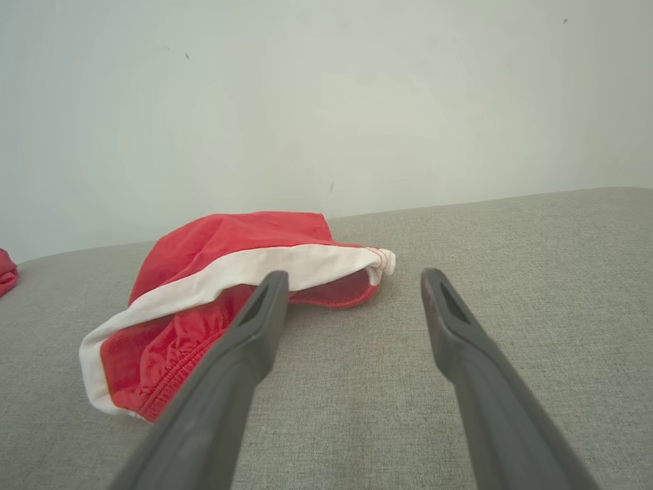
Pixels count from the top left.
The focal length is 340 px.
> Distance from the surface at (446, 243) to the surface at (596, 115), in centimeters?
About 41 centimeters
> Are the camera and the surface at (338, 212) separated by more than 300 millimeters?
Yes
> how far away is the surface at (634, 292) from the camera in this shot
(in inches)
About 9 inches
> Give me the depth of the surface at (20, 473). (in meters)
About 0.21 meters
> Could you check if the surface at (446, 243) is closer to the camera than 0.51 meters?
Yes
